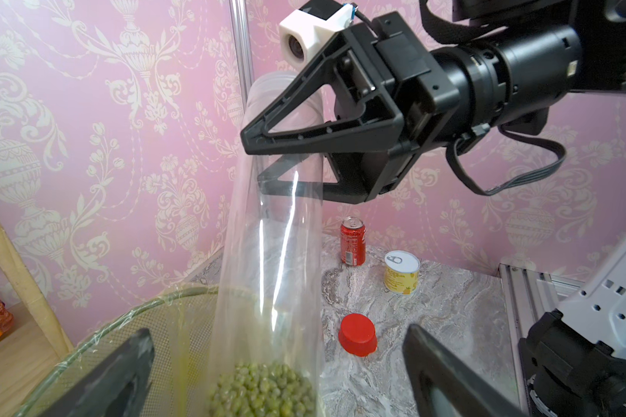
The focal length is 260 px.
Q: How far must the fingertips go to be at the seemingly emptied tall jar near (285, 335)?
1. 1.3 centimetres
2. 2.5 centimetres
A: 2
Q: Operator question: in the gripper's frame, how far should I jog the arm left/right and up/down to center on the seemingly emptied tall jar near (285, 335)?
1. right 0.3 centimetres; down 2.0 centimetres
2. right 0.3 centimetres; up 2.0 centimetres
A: 1
